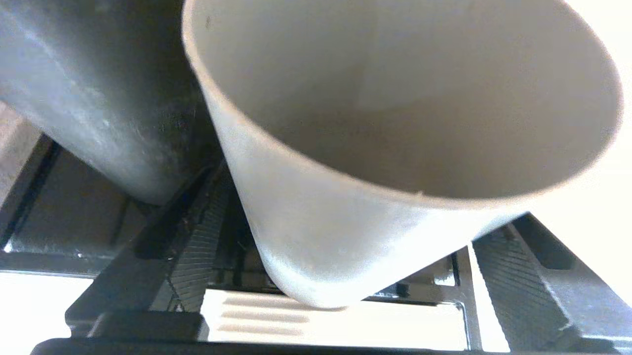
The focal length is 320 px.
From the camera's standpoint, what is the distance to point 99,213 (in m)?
0.16

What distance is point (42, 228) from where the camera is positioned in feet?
0.52

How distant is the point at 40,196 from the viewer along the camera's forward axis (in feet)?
0.53

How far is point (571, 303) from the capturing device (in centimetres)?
6.7

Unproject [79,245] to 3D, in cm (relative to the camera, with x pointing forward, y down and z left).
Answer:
(15.7, 3.1, 11.5)

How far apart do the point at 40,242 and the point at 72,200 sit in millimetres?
24

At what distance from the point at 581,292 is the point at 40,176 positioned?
0.22 meters

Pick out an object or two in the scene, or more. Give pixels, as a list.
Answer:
- pale cup (395,124)

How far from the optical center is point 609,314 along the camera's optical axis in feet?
0.21

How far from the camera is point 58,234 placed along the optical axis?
0.16m

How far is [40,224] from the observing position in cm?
15.7

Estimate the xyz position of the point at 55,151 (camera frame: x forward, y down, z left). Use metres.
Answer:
(0.170, -0.017, 0.137)

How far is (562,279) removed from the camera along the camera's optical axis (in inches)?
2.79
